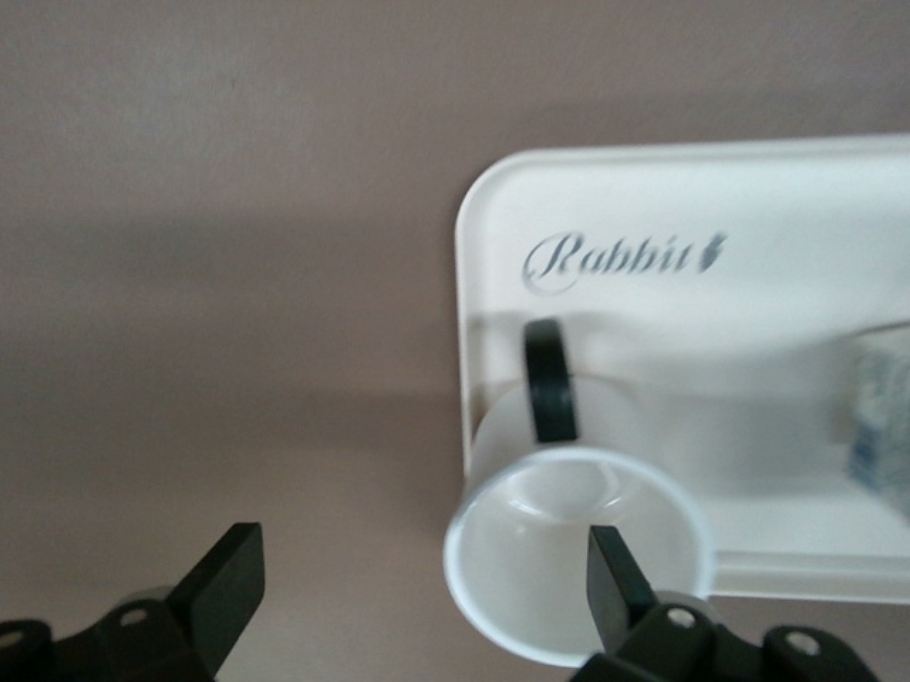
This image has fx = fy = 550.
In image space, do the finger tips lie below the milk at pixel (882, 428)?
yes
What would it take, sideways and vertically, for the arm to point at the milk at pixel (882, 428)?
18.4 centimeters right / 2.3 centimeters up
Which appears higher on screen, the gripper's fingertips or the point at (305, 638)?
the gripper's fingertips
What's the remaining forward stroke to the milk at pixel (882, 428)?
about 6.3 centimeters
